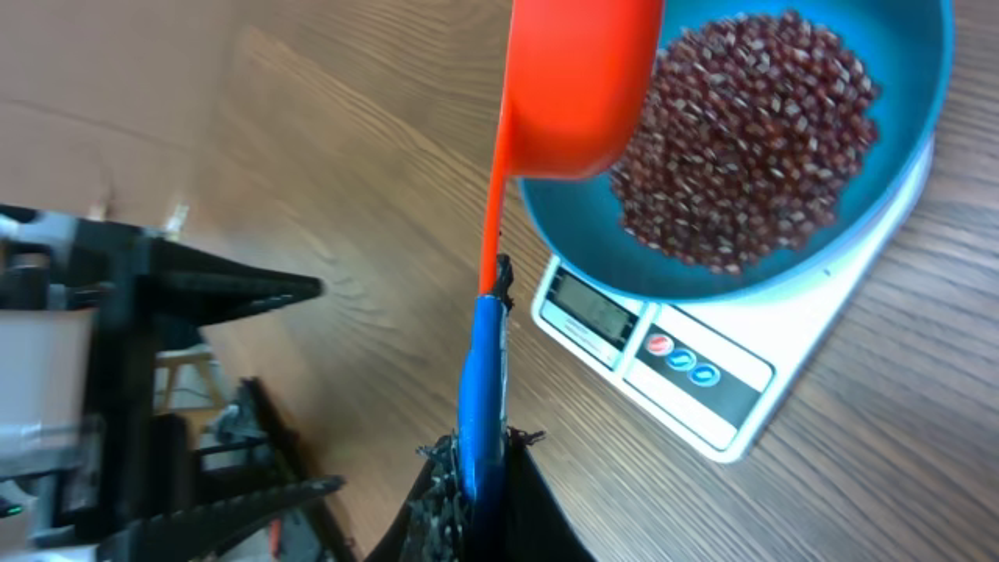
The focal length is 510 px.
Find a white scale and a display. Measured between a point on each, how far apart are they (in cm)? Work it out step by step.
White scale: pixel (703, 359), depth ≈ 26.8 cm
Display: pixel (578, 297), depth ≈ 32.4 cm
Difference in the image plane ≈ 6.5 cm
Depth difference = 32.4 − 26.8 = 5.6 cm
Distance = √(difference in the image plane² + depth difference²) = √(6.5² + 5.6²) = 8.6 cm
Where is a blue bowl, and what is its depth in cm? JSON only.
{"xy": [896, 32], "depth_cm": 18.9}
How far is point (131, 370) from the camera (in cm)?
20.8
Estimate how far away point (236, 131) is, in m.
0.748
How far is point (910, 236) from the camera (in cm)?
23.2
